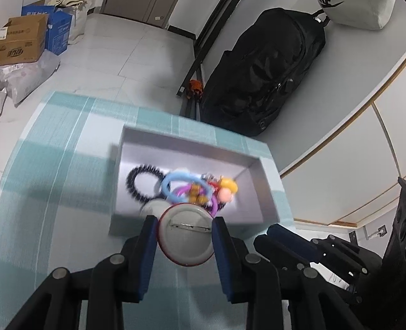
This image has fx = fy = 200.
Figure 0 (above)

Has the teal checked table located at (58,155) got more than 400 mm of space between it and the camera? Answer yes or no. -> No.
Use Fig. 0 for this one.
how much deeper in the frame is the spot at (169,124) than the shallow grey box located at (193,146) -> 84 mm.
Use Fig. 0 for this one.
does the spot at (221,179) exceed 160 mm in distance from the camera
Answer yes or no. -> Yes.
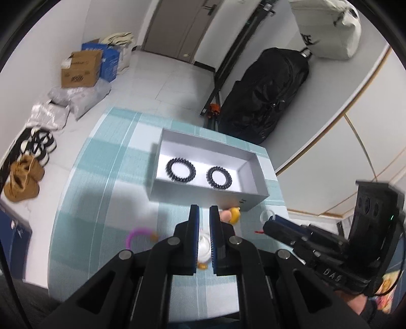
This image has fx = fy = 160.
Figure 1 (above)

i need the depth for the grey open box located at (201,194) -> 209 mm.
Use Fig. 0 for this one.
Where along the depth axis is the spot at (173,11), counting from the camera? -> 1714 mm.
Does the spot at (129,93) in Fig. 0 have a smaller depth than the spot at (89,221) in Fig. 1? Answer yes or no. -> No.
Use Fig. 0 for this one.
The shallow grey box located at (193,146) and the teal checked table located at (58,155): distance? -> 165 mm.
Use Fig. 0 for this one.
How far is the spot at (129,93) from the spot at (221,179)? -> 911 mm.
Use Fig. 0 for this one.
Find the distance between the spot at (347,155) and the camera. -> 435 mm.
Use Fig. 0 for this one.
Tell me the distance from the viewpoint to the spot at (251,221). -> 248 mm.
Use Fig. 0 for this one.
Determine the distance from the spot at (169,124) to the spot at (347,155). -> 480 mm.
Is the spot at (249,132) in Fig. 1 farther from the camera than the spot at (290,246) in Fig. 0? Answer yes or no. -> Yes.
